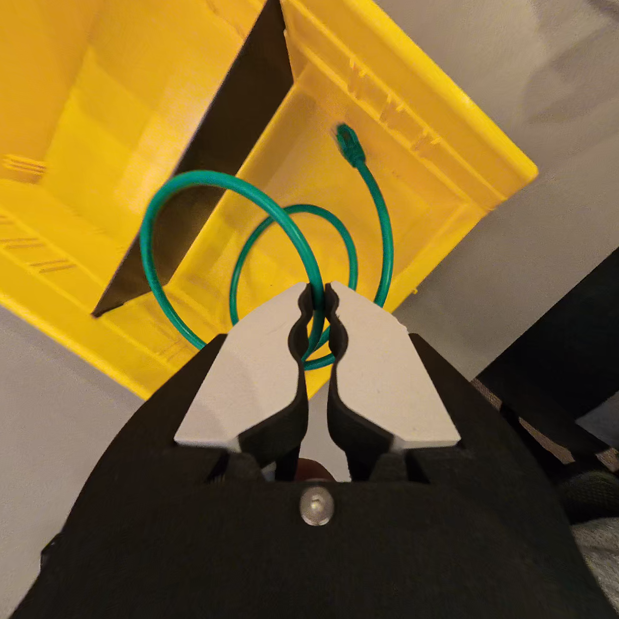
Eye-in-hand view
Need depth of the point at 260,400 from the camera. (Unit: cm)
Its depth is about 7.2 centimetres.
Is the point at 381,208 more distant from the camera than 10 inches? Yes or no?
no
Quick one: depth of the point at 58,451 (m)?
About 0.346 metres from the camera.
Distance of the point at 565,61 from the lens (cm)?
The depth is 17.8 centimetres.
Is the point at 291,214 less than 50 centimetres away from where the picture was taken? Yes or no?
yes
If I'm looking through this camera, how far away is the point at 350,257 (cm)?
The camera is 20.9 centimetres from the point at 350,257.
